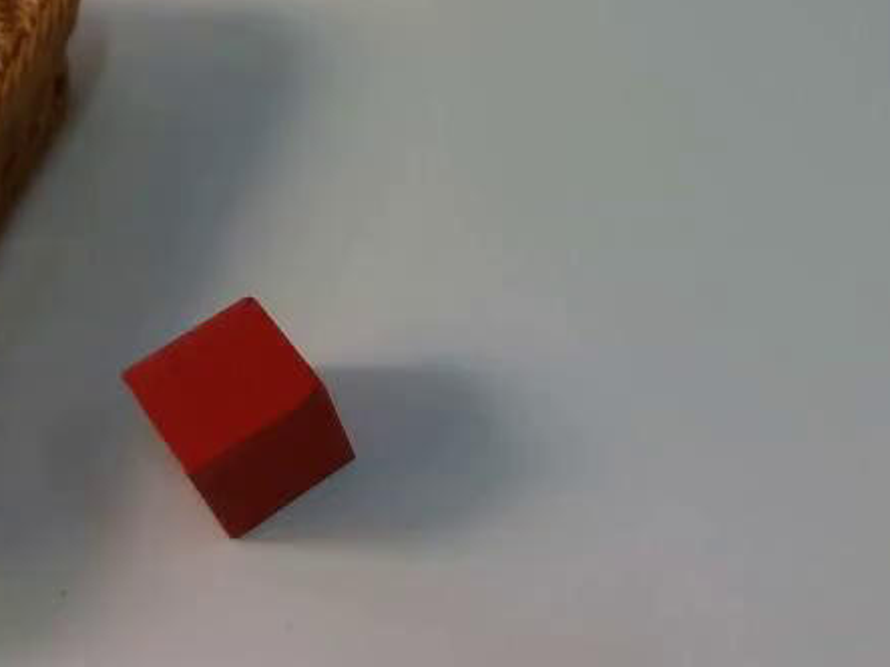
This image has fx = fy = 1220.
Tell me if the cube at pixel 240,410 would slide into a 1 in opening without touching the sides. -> Nope
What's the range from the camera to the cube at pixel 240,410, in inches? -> About 15.5 in
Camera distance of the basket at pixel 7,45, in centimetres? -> About 54.0 cm
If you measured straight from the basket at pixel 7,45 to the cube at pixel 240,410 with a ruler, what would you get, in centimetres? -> About 24.6 cm
